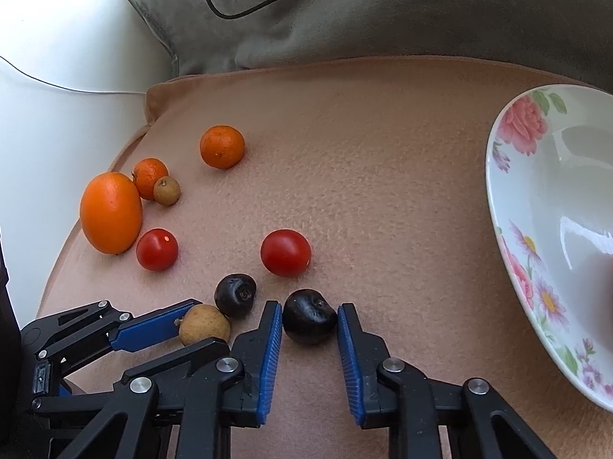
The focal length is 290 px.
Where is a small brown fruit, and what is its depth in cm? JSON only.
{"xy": [202, 321], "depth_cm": 12.7}
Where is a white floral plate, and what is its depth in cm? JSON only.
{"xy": [544, 156], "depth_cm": 10.3}
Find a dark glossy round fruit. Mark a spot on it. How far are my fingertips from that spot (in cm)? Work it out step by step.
Where the fingertips would meet: at (308, 317), depth ~ 12.9 cm
Dark glossy round fruit: at (310, 321), depth ~ 11.6 cm
Ahead = object depth - fingertip depth = 11.6 - 12.9 = -1.3 cm
Right of the fingertips ~ 0.1 cm
Down from the fingertips ~ -0.2 cm
Straight-line distance = sqrt(ahead**2 + right**2 + down**2) = sqrt((-1.3)**2 + 0.1**2 + (-0.2)**2) = 1.3 cm
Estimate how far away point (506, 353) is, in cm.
8.7
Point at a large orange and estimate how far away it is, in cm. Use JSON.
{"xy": [110, 202], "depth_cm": 20.1}
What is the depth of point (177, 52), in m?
0.313
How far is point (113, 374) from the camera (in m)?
0.157
